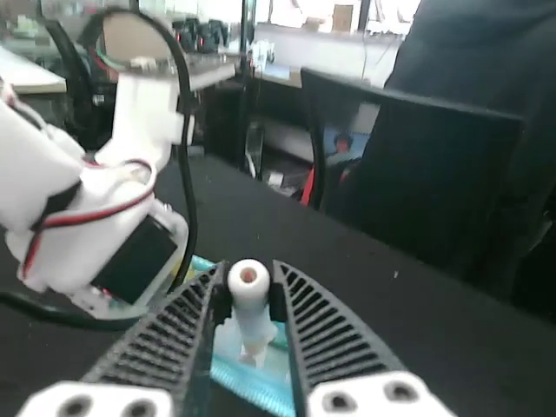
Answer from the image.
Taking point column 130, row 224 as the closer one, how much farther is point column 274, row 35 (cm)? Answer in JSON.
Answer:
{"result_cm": 271.3}
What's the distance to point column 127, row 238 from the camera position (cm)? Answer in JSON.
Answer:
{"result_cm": 12.9}
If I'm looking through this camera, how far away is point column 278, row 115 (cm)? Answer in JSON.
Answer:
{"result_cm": 221.0}
